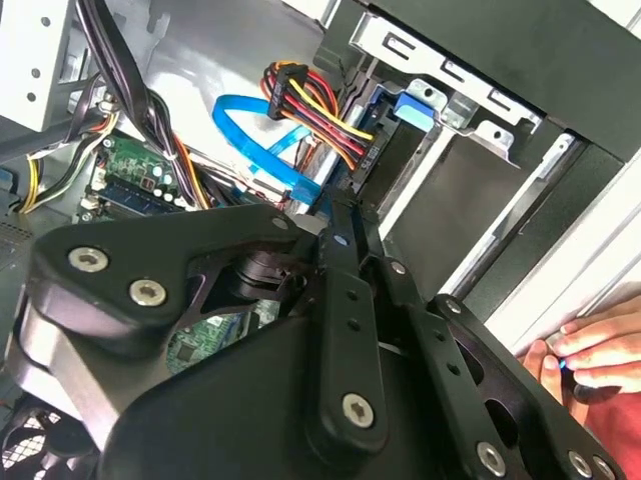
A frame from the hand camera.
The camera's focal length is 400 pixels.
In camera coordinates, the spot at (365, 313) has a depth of 9.0 cm.
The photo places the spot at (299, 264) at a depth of 11.7 cm.
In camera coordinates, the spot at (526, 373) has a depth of 10.6 cm.
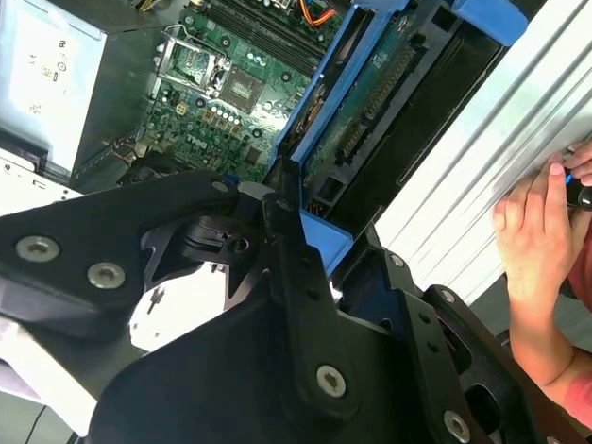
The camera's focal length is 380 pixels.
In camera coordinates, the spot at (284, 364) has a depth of 6.9 cm.
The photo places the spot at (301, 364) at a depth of 6.6 cm.
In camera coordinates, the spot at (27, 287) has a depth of 6.1 cm.
